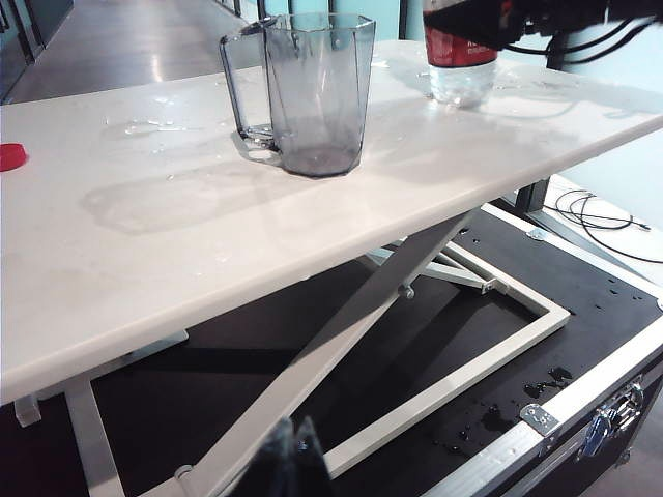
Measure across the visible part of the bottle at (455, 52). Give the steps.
Actual size ≈ 6.3 cm
Edge pixels: (428, 55), (491, 49)
Apparent size = √((491 - 428)² + (55 - 49)²) = 63 px
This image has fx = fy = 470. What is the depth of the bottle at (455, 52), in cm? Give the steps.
Distance from the camera = focal length · actual size / apparent size = 470 · 6.3 / 63 = 47.0 cm
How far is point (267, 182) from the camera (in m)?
0.357
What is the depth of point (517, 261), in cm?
81.0
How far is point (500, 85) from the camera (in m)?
0.566
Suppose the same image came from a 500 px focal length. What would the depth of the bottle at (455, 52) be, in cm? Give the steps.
Distance from the camera = focal length · actual size / apparent size = 500 · 6.3 / 63 = 50.0 cm
